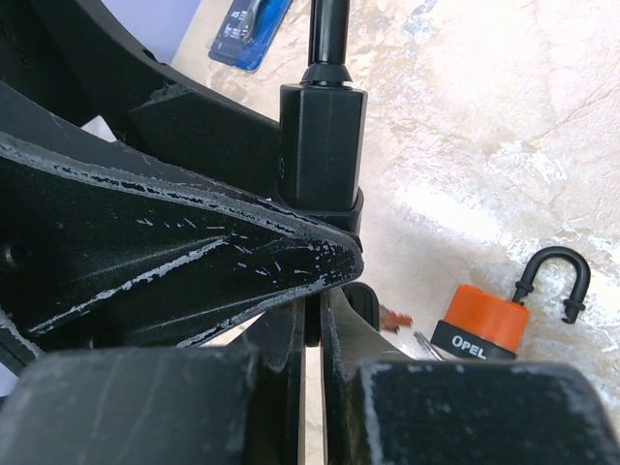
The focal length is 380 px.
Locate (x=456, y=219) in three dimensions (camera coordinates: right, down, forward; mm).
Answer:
(95, -13, 259)

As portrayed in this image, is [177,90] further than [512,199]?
No

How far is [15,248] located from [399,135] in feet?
0.87

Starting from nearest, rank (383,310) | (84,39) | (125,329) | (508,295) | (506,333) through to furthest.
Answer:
(125,329)
(84,39)
(506,333)
(508,295)
(383,310)

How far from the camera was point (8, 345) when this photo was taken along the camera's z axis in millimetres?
83

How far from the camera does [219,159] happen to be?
0.15 m

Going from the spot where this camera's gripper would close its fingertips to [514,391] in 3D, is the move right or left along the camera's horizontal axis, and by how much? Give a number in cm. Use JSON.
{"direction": "right", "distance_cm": 1.8}

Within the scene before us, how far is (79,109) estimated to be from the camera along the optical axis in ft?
0.43

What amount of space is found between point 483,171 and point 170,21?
0.47 metres

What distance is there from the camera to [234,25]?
44.4 centimetres

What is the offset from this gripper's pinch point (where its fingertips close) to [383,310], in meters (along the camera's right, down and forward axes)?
(0.049, 0.034, 0.127)

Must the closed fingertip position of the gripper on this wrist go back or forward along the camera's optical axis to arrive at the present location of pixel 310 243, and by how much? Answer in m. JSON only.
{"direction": "back", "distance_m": 0.053}

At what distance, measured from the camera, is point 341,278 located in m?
0.10

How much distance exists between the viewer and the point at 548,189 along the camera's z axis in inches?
9.10

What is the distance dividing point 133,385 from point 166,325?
0.252ft

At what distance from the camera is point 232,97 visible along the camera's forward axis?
42.7 centimetres

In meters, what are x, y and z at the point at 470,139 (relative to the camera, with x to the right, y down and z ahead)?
(0.107, -0.069, 0.265)

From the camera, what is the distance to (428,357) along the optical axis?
33 mm

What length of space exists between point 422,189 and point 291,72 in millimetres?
196

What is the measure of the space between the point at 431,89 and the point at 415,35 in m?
0.06

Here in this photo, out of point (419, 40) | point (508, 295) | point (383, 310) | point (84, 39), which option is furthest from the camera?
point (419, 40)

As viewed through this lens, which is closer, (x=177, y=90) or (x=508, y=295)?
(x=177, y=90)

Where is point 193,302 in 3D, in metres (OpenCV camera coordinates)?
(-0.033, 0.017, 0.102)

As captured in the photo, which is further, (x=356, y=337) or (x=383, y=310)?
(x=383, y=310)

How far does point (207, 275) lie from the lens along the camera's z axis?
0.10m

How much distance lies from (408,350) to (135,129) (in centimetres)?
21.2

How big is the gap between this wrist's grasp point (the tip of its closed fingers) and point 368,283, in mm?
145
